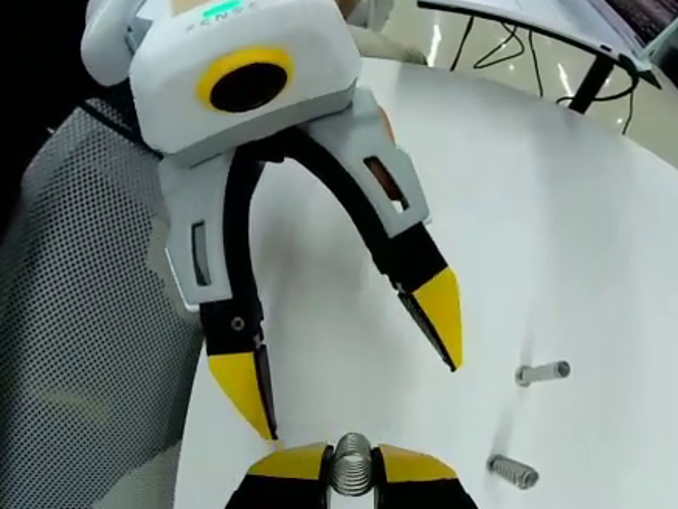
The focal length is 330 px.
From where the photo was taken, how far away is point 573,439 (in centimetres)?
18.7

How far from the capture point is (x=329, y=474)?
9.3cm

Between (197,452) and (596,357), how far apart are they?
347 millimetres

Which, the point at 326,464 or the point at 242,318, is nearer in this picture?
the point at 326,464

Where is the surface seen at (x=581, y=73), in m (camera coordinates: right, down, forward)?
(1.777, -1.471, 1.702)

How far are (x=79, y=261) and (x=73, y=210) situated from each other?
0.112ft

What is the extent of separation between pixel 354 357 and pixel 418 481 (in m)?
0.16

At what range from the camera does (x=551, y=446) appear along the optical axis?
188mm

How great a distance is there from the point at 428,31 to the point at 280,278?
228.3 cm

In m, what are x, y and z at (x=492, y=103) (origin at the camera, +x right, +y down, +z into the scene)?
(0.184, -0.193, 0.344)

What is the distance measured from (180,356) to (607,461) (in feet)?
1.29

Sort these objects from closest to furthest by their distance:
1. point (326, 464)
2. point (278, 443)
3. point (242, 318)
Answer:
1. point (326, 464)
2. point (242, 318)
3. point (278, 443)

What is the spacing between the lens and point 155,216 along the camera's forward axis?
0.728ft

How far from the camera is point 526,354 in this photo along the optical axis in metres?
0.22

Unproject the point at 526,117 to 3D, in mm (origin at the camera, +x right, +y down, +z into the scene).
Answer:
(227, -179, 335)

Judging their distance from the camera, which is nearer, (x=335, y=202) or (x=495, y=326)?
(x=495, y=326)

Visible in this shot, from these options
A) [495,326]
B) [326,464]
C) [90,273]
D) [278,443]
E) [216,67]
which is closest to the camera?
[216,67]

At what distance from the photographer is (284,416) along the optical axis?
214 millimetres

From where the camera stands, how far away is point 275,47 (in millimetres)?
72

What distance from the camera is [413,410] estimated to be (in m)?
0.21

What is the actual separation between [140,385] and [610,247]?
0.46 meters

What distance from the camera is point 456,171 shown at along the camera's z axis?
11.70 inches

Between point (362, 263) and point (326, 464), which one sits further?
point (362, 263)
